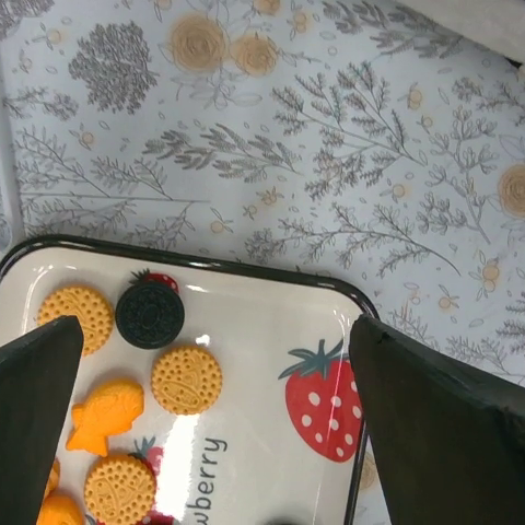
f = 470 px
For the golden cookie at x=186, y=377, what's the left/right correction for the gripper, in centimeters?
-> Left by 1.9 centimeters.
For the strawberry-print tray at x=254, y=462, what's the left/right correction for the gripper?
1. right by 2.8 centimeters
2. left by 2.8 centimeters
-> 1
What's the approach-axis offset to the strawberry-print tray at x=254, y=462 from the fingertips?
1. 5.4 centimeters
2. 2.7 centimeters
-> 2
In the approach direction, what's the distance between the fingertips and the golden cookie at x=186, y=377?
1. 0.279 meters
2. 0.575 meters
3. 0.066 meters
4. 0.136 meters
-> 3
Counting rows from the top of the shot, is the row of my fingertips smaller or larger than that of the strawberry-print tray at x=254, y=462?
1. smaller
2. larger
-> 1
